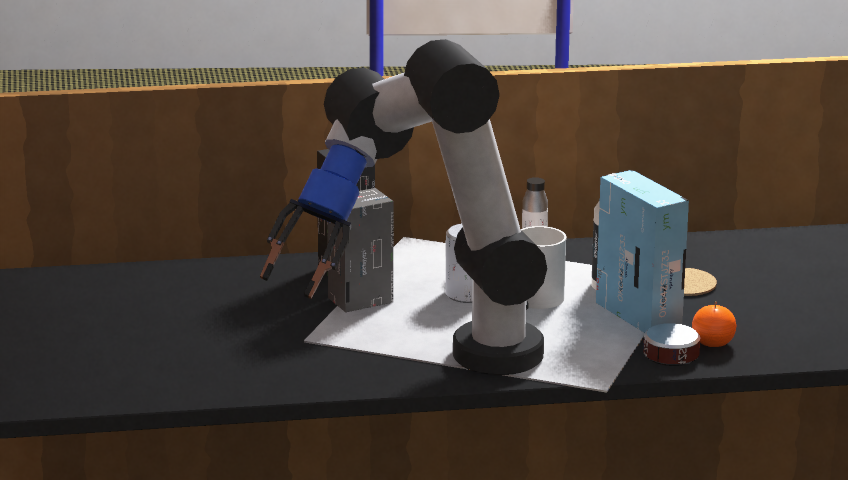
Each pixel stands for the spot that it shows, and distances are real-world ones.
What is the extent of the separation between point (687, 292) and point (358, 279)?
53.2cm

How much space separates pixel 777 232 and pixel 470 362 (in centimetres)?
76.8

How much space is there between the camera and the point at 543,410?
4.491 meters

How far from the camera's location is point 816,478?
463.6cm

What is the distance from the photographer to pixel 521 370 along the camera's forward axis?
3.706 m

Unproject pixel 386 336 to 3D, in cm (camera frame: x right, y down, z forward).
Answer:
(-5.8, 14.9, 382.5)

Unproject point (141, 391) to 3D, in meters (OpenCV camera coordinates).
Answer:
(-0.416, 0.223, 3.651)

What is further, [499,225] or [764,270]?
[764,270]

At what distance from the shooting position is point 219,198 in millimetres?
4235

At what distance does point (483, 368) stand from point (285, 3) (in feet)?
11.032

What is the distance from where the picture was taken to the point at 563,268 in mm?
3922

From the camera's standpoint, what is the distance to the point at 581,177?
14.183 feet

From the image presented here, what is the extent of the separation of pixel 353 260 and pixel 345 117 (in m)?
0.324

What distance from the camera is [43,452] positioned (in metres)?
4.371

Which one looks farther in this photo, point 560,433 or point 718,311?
point 560,433

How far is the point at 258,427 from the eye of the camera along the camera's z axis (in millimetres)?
4416

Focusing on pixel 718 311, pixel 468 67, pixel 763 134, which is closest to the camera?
pixel 468 67
